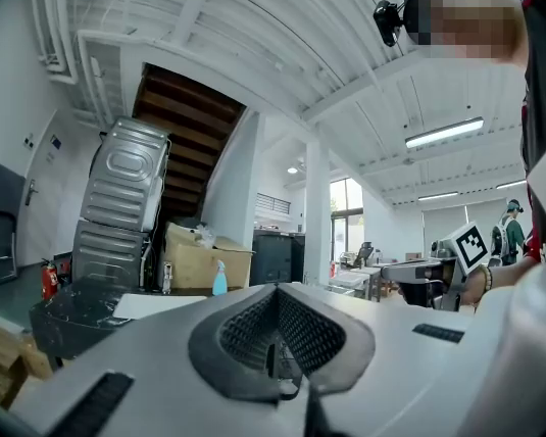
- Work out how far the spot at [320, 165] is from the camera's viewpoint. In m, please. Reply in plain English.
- The spot at [320, 165] appears at a camera distance of 1.892 meters.
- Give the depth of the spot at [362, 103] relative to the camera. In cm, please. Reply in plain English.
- In camera coordinates, the spot at [362, 103] has a depth of 152.2 centimeters.
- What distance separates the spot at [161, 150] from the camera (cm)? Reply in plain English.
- The camera sees the spot at [161, 150] at a depth of 98.5 centimeters.
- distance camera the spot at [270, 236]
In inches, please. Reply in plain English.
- The spot at [270, 236] appears at a camera distance of 67.1 inches.
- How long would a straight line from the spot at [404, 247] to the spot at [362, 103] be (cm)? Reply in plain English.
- As the crow flies, the spot at [404, 247] to the spot at [362, 103] is 568.0 centimeters.
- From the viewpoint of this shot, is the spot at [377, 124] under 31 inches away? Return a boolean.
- false
